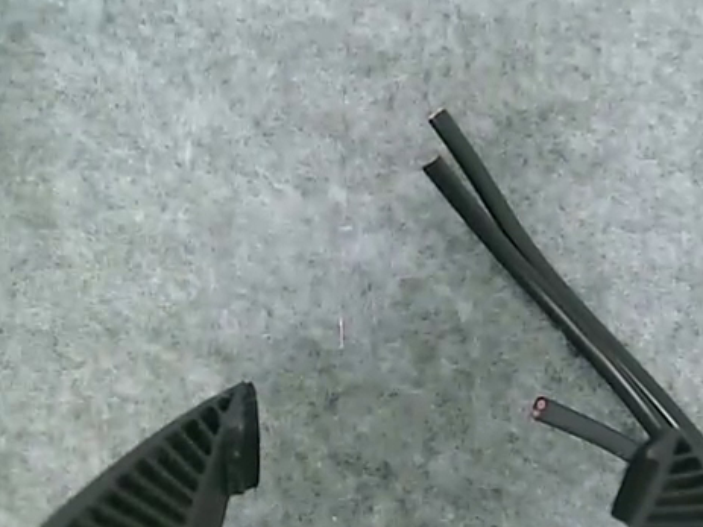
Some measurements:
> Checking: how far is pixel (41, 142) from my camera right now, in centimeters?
Its depth is about 15.8 cm.
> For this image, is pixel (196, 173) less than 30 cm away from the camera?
Yep.
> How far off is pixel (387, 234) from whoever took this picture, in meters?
About 0.169 m.
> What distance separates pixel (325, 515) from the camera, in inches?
Somewhere near 6.0 in.
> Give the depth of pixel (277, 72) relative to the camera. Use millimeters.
I'd say 172 mm.
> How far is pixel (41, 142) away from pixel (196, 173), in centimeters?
I'd say 3.6 cm.
